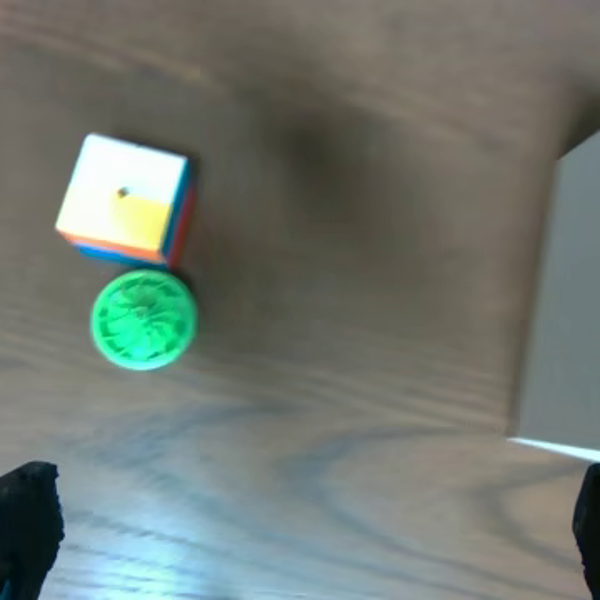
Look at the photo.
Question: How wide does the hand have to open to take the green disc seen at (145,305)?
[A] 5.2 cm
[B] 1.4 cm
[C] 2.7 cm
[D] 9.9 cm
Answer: A

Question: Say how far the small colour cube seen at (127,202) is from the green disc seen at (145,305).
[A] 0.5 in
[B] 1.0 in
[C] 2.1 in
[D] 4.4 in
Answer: C

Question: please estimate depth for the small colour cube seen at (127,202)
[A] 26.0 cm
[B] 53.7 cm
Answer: A

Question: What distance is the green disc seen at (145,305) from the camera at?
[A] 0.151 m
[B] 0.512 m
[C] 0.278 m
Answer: C

